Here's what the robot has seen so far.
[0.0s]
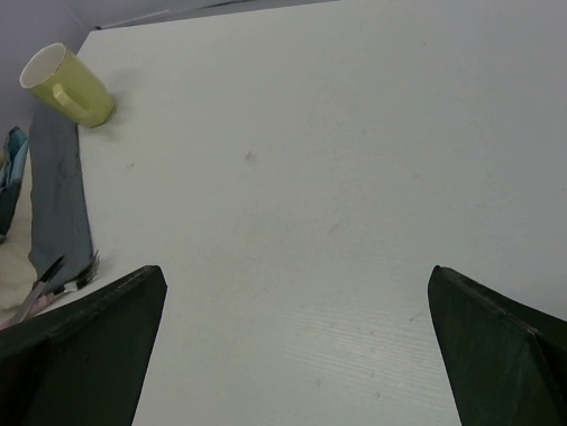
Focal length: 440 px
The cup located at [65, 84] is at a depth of six hundred eighteen millimetres.
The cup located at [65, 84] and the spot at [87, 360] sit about six hundred nineteen millimetres from each other.
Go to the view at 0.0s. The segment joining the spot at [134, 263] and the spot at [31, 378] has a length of four hundred seventy-six millimetres.
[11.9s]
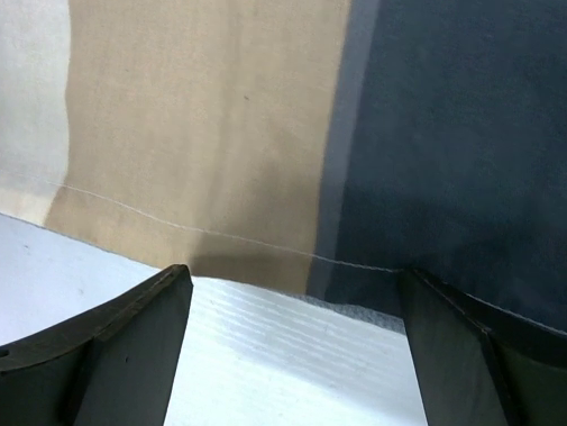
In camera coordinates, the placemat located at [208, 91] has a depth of one hundred forty-five millimetres.
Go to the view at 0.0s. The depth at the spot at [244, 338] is four hundred twenty-seven millimetres.
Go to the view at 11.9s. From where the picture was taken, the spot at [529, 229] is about one hundred twenty-three millimetres away.
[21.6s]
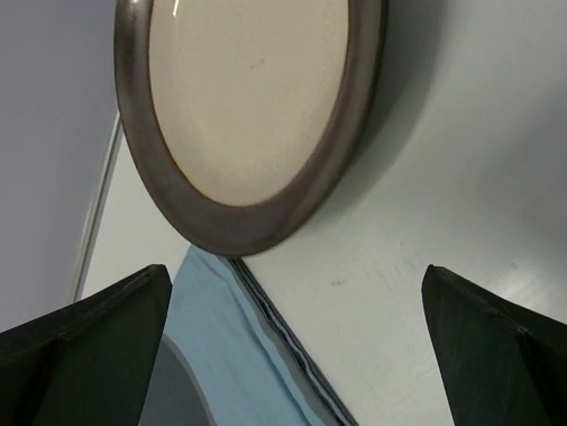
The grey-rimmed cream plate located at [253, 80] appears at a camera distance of two hundred sixty-one millimetres.
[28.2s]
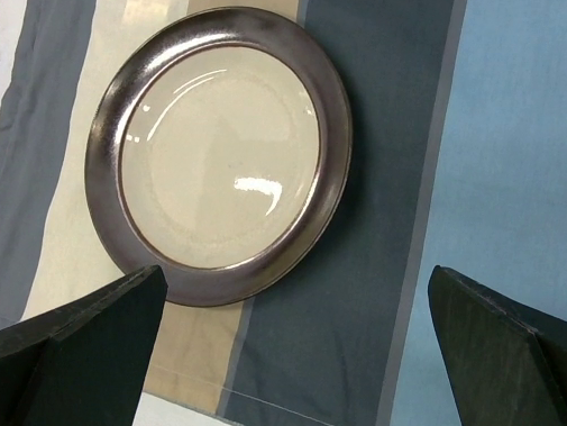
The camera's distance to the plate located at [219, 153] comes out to three hundred forty-one millimetres.
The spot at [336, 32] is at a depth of three hundred twenty-one millimetres.
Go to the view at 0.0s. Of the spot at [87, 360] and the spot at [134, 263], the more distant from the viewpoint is the spot at [134, 263].
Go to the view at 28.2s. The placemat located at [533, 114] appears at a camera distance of two hundred seventy-one millimetres.
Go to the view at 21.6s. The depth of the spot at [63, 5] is three hundred twenty-six millimetres.
